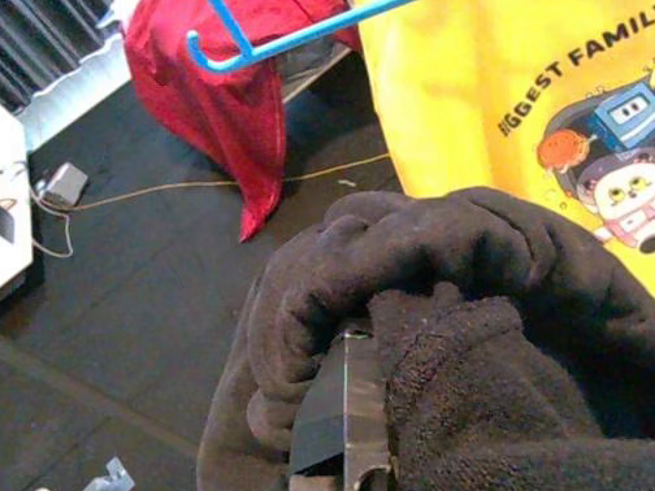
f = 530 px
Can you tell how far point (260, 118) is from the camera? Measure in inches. 43.4 inches from the camera.
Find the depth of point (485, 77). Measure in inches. Roughly 12.4 inches from the viewpoint.
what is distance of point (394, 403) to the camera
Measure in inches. Depth: 2.7 inches.
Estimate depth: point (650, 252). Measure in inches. Estimated at 15.3 inches.
